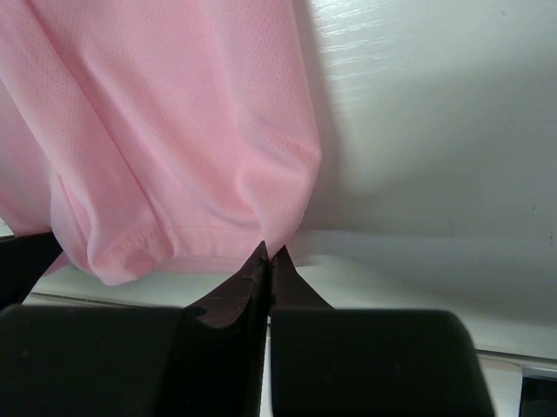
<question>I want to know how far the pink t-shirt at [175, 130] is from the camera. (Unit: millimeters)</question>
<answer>about 145 mm</answer>
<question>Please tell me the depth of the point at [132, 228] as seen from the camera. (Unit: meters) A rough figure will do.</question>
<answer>about 0.18 m</answer>
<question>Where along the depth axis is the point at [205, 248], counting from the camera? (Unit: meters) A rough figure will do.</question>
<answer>about 0.18 m</answer>
